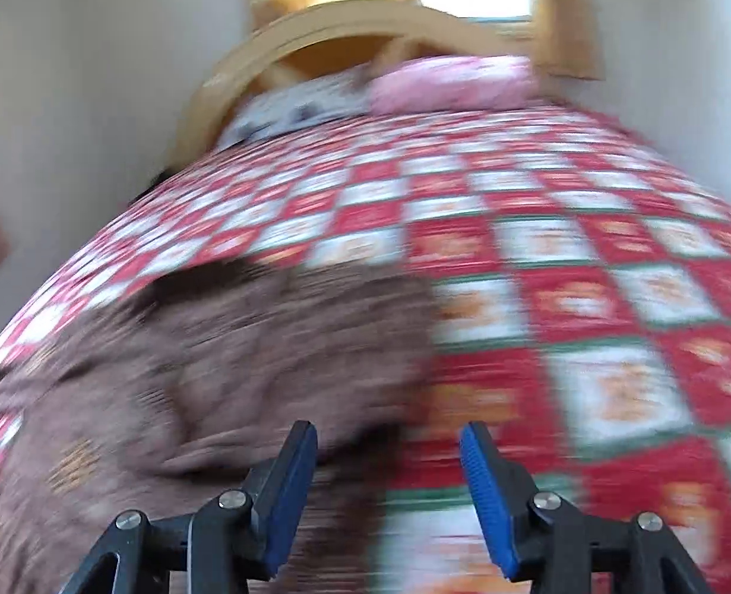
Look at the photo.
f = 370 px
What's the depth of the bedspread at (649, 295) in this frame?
236 millimetres
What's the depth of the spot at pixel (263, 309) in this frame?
304 millimetres
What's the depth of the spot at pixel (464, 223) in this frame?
379 millimetres
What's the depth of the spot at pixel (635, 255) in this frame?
282 millimetres
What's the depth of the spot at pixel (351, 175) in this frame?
604 millimetres
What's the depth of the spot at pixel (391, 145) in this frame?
738 millimetres
